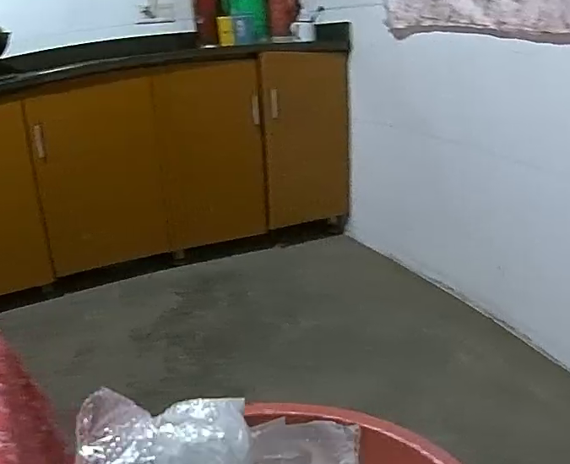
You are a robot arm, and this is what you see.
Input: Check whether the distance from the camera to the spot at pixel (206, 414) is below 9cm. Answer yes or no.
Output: No
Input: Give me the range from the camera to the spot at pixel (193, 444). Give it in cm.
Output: Estimated at 9.9cm.
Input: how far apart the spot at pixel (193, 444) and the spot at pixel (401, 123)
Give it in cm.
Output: ~172.8cm
